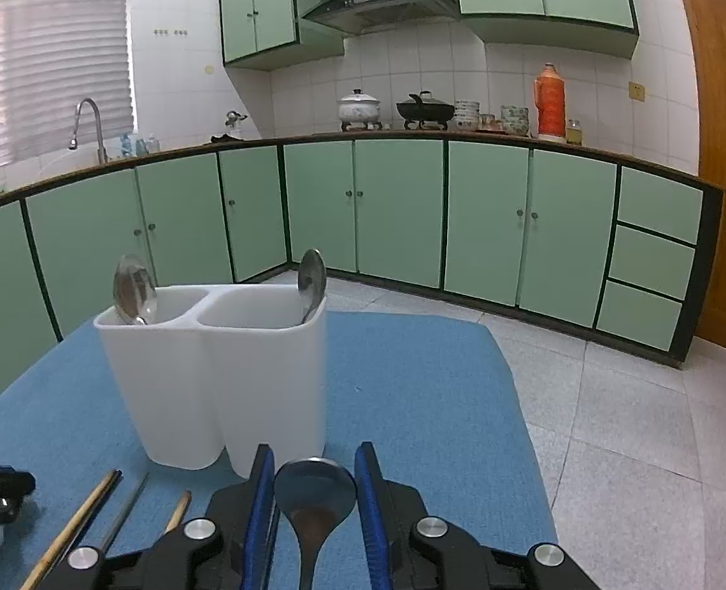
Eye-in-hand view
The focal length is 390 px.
[request] Checking: how far is the metal spoon at <314, 494> from my camera right now (feet)? Leave out the unit.
[reply] 0.3
[request] How far does the camera sit from the point at <288, 189> (feet)? Leave out the unit.
[reply] 7.0
[request] What's the distance to the white holder at <212, 385> from the camera position (feet)? Leave out the unit.
[reply] 0.7
[request] Depth of the point at <602, 265> from the viewer (feet)? Leave out the unit.
[reply] 4.5
[request] How far is the metal spoon at <314, 494> away from the point at <445, 305> (feet)? Leave out the unit.
[reply] 5.8
[request] checking depth order, the point at <477, 61> or the point at <362, 434> nearer the camera?
[reply] point at <362, 434>
[request] How far back from the lens is the point at <425, 154> (feet)? Leave out the unit.
[reply] 5.4
[request] So how far away from us is the point at <496, 215> in this picture (feet)? Leave out the unit.
[reply] 5.2
